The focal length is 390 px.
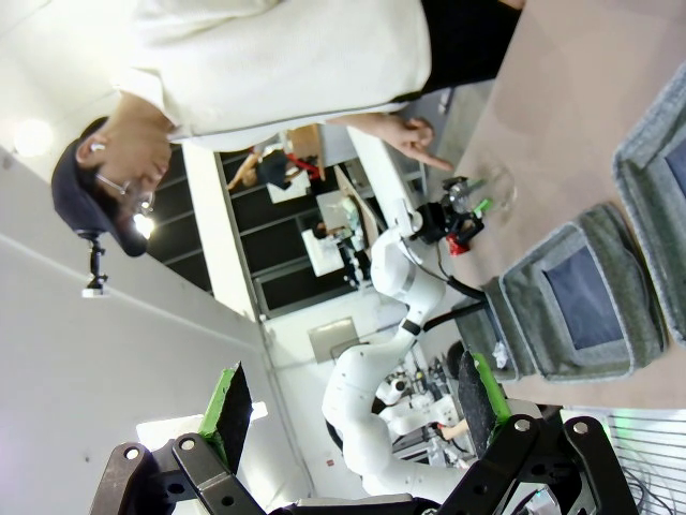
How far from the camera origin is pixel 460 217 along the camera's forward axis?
2.478 ft

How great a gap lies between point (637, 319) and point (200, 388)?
332.2 centimetres

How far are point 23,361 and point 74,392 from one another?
0.375 m

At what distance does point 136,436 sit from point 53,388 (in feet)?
2.309

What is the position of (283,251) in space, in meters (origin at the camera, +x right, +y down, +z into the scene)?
(-0.787, -0.201, 5.569)

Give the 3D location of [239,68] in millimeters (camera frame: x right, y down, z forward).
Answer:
(-146, -291, 518)

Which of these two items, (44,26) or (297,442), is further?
(297,442)

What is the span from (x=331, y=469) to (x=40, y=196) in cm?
496.9

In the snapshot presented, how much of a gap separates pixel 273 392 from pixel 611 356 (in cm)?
510.4

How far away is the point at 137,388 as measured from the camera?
2239mm

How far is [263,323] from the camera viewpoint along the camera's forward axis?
17.911 ft

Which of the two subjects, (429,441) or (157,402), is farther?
(429,441)

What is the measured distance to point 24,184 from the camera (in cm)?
161.6

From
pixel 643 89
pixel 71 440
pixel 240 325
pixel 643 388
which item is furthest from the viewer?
pixel 240 325

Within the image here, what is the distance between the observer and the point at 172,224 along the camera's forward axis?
510.4 cm

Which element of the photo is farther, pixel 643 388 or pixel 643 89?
pixel 643 388

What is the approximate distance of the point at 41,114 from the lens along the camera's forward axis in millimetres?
3065

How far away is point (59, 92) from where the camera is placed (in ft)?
9.651

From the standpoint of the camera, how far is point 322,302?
564.5cm

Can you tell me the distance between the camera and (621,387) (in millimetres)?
500

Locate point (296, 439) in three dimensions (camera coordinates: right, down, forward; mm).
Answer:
(-600, 2448, 5177)

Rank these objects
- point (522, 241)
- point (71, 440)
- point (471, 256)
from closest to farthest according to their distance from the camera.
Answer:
point (522, 241) < point (471, 256) < point (71, 440)

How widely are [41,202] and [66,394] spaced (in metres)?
1.074
